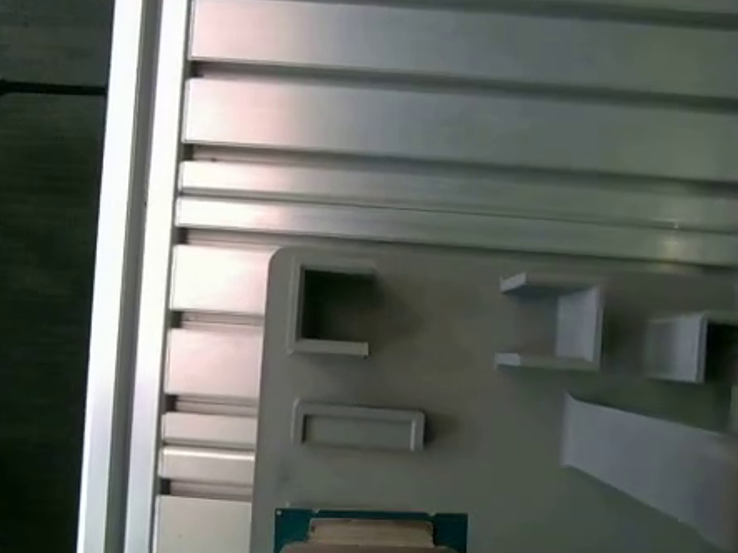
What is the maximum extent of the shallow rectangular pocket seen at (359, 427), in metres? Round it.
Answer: 0.06 metres
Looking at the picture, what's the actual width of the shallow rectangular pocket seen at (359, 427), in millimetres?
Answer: 19 millimetres
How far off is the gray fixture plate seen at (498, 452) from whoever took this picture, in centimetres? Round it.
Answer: 31 centimetres
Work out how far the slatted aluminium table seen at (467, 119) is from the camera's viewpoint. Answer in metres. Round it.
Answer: 0.31 metres
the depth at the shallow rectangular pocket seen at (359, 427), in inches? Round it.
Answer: 12 inches
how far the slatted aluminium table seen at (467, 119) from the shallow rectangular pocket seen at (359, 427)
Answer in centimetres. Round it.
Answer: 15 centimetres
